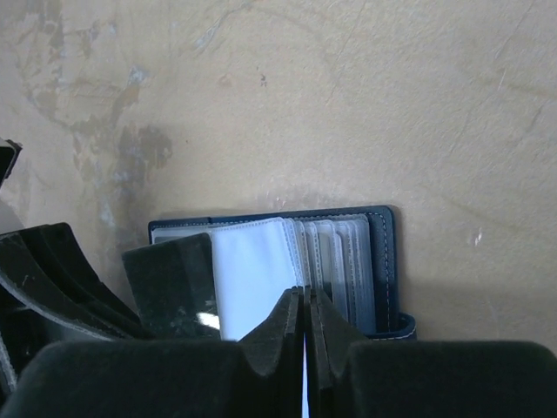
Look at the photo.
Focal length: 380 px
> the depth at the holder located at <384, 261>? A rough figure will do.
around 15 centimetres
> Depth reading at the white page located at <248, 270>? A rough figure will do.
around 18 centimetres
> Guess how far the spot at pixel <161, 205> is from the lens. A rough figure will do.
around 25 centimetres
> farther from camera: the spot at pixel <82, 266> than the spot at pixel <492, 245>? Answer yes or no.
yes
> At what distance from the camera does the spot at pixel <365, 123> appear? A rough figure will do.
around 15 centimetres
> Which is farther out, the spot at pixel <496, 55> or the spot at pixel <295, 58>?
the spot at pixel <295, 58>
